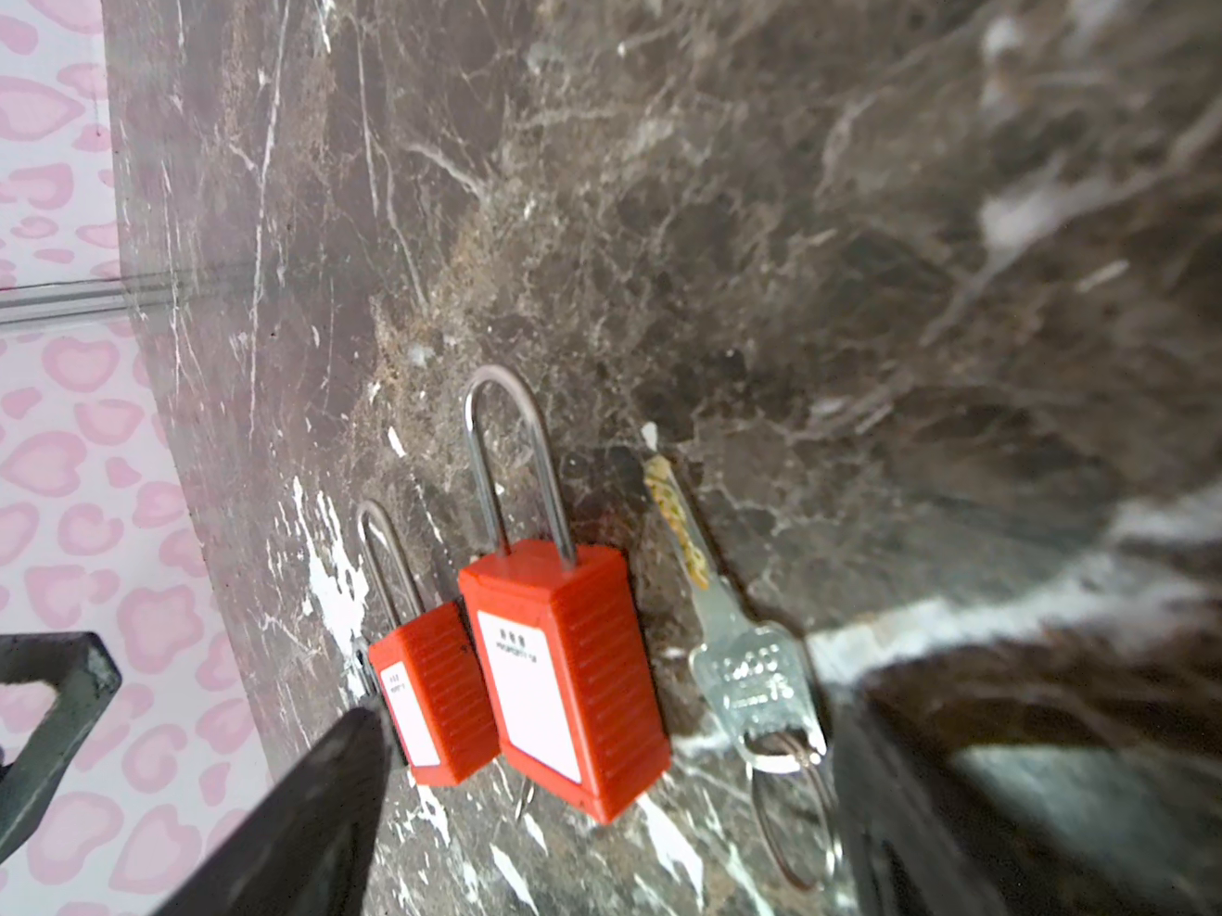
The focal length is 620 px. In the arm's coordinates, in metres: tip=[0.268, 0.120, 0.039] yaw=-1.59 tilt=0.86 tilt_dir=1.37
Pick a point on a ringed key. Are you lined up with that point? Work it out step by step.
Ringed key: pixel (738, 655)
Where the gripper would land if lowered vertically: (726, 644)
Error right in the image ~ 0.003 m
Error up in the image ~ 0.000 m
Image right, in the arm's axes = (cos(yaw), sin(yaw)) = (cos(-1.59), sin(-1.59)) = (-0.019, -1.000)
Image up, in the arm's axes = (-sin(yaw), cos(yaw)) = (1.000, -0.019)
Move = error right * image right + error up * image up = 0.003 * (-0.019, -1.000) + 0.000 * (1.000, -0.019) = (0.000, -0.003) m
Target = tip + move = (0.268, 0.120) + (0.000, -0.003) = (0.268, 0.117) m
Length of the move = sqrt(0.000**2 + (-0.003)**2) = 0.003 m
Lined up (within 0.02 m)? 0.003 < 0.02, so yes
